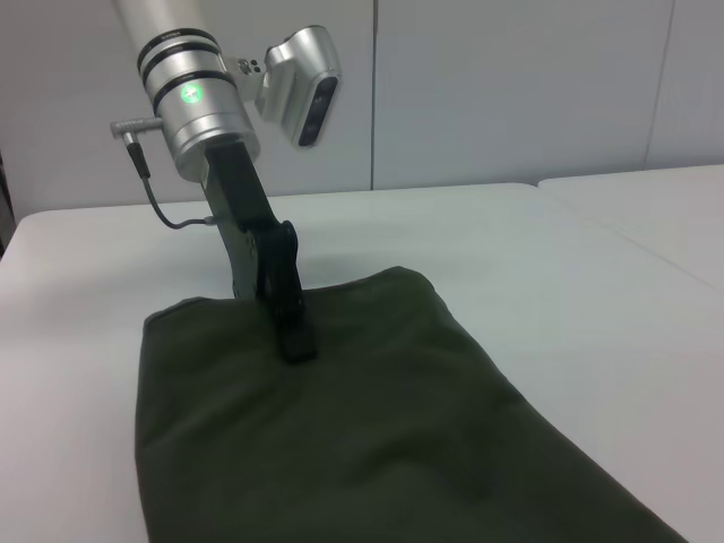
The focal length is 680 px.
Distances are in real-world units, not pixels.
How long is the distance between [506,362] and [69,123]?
529 mm

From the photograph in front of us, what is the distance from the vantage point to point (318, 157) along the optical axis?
81.5 cm

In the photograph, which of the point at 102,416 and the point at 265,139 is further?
the point at 265,139

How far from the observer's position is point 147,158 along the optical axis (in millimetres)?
762

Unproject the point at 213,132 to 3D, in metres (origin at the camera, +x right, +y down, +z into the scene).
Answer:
(-0.096, -0.088, 0.428)

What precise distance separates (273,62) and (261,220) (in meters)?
0.126

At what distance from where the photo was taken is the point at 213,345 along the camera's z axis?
457 millimetres

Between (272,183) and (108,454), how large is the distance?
1.581 feet

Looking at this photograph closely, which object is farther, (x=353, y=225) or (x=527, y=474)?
(x=353, y=225)

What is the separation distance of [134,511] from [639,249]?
1.720 ft

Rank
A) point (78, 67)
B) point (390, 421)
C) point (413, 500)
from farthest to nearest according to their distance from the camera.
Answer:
point (78, 67), point (390, 421), point (413, 500)

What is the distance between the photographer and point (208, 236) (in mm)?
691

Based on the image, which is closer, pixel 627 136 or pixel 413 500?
pixel 413 500

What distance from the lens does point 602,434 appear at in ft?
1.306

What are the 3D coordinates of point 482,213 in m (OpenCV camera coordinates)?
(0.129, -0.068, 0.771)

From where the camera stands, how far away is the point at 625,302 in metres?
0.561

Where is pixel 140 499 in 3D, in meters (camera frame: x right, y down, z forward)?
(-0.111, 0.110, 0.338)

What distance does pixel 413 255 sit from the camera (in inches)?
25.73

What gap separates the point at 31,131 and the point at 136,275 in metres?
0.242

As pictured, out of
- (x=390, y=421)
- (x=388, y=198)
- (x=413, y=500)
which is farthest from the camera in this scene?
(x=388, y=198)

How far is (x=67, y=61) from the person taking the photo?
2.293 feet

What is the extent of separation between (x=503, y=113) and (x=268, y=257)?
1.748ft

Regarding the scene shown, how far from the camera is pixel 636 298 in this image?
570 millimetres
